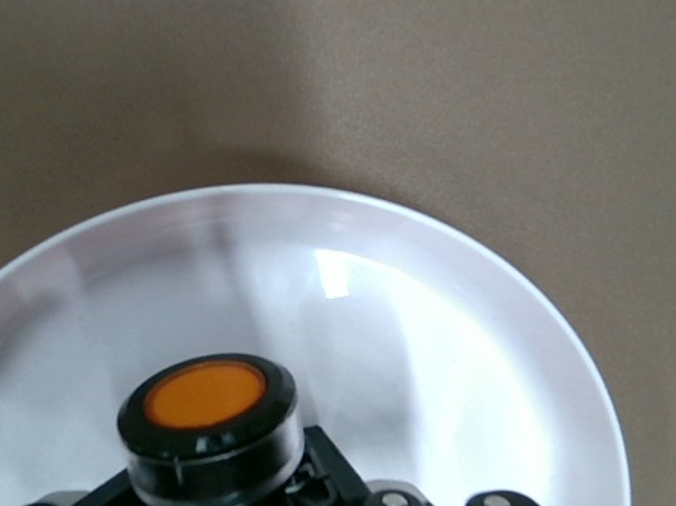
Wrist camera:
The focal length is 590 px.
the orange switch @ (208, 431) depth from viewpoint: 10.6 centimetres
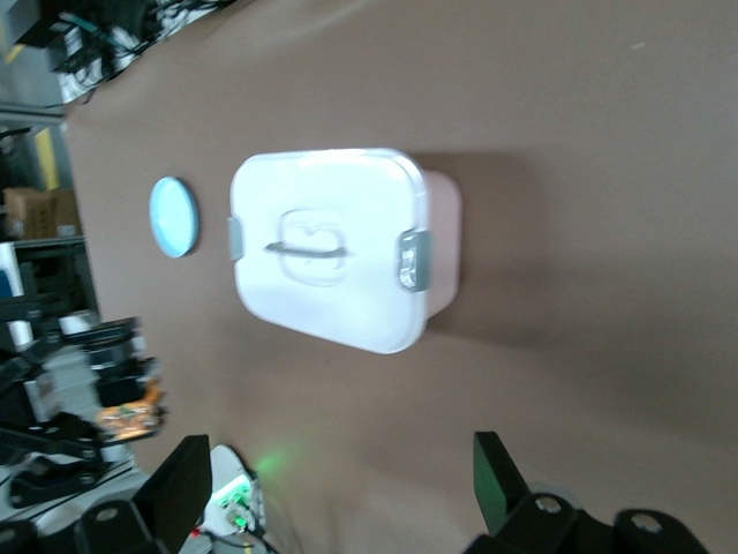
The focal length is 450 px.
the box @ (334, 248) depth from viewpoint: 55.3 centimetres
